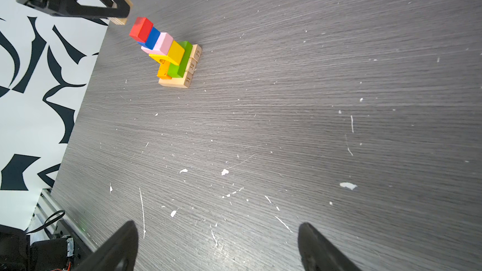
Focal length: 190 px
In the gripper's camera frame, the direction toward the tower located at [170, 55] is up.
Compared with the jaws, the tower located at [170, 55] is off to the left.
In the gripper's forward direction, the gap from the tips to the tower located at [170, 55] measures twenty-six centimetres.
